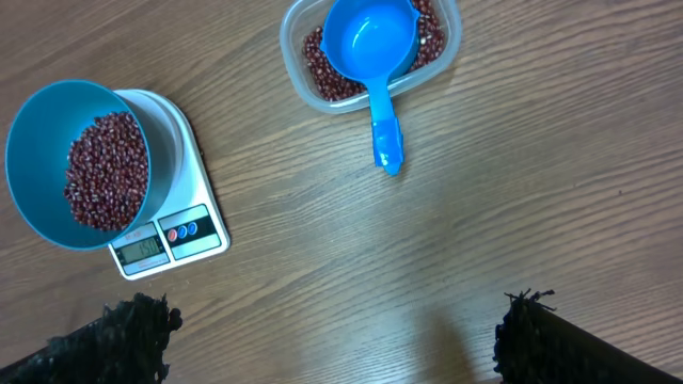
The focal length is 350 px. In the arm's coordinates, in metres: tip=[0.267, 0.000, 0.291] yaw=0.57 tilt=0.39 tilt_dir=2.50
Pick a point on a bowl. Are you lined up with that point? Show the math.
Bowl: at (60, 111)
Going straight down, the gripper lands at: (378, 205)
Offset right in the picture ≈ -0.337 m
Offset up in the picture ≈ 0.100 m
Picture right, in the arm's axes = (cos(yaw), sin(yaw)) = (cos(0.57), sin(0.57)) = (0.842, 0.540)
Picture up, in the arm's axes = (-sin(yaw), cos(yaw)) = (-0.540, 0.842)
Move = offset right × picture right + offset up × picture up = -0.337 × (0.842, 0.540) + 0.100 × (-0.540, 0.842) = (-0.338, -0.098) m
Goal = tip + move = (0.267, 0.000) + (-0.338, -0.098) = (-0.071, -0.098) m
Length of the move = √((-0.338)² + (-0.098)²) = 0.352 m
Lined up (within 0.02 m)? 0.352 ≥ 0.02, so no
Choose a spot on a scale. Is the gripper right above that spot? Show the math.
Scale: at (184, 236)
Going straight down, the gripper lands at: (378, 205)
Offset right in the picture ≈ -0.231 m
Offset up in the picture ≈ -0.042 m
Picture right, in the arm's axes = (cos(yaw), sin(yaw)) = (cos(0.57), sin(0.57)) = (0.842, 0.540)
Picture up, in the arm's axes = (-sin(yaw), cos(yaw)) = (-0.540, 0.842)
Move = offset right × picture right + offset up × picture up = -0.231 × (0.842, 0.540) + (-0.042) × (-0.540, 0.842) = (-0.172, -0.160) m
Goal = tip + move = (0.267, 0.000) + (-0.172, -0.160) = (0.095, -0.160) m
Length of the move = √((-0.172)² + (-0.160)²) = 0.235 m
Lined up (within 0.02 m)? 0.235 ≥ 0.02, so no
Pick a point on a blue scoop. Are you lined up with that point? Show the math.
Blue scoop: at (368, 46)
Going straight down, the gripper lands at: (378, 205)
Offset right in the picture ≈ -0.012 m
Offset up in the picture ≈ 0.165 m
Picture right, in the arm's axes = (cos(yaw), sin(yaw)) = (cos(0.57), sin(0.57)) = (0.842, 0.540)
Picture up, in the arm's axes = (-sin(yaw), cos(yaw)) = (-0.540, 0.842)
Move = offset right × picture right + offset up × picture up = -0.012 × (0.842, 0.540) + 0.165 × (-0.540, 0.842) = (-0.099, 0.132) m
Goal = tip + move = (0.267, 0.000) + (-0.099, 0.132) = (0.168, 0.132) m
Length of the move = √((-0.099)² + 0.132²) = 0.165 m
Lined up (within 0.02 m)? 0.165 ≥ 0.02, so no
